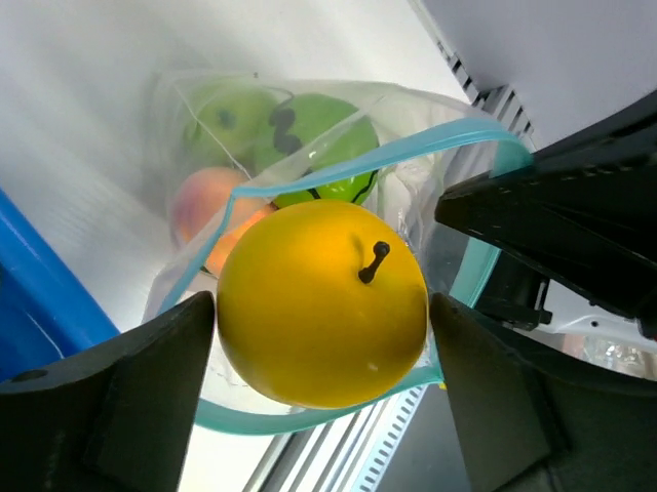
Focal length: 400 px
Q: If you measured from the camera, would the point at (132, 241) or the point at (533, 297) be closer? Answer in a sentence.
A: Between the point at (132, 241) and the point at (533, 297), the one more in the foreground is the point at (132, 241).
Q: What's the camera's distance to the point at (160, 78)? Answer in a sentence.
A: From the viewpoint of this photo, the point at (160, 78) is 31.8cm away.
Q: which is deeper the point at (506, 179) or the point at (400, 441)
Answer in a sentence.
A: In terms of distance to the camera, between the point at (506, 179) and the point at (400, 441) the larger belongs to the point at (400, 441).
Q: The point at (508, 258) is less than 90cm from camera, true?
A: yes
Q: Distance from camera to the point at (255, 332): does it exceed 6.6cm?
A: yes
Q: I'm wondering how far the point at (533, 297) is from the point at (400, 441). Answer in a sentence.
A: The Euclidean distance from the point at (400, 441) to the point at (533, 297) measures 25.2cm.
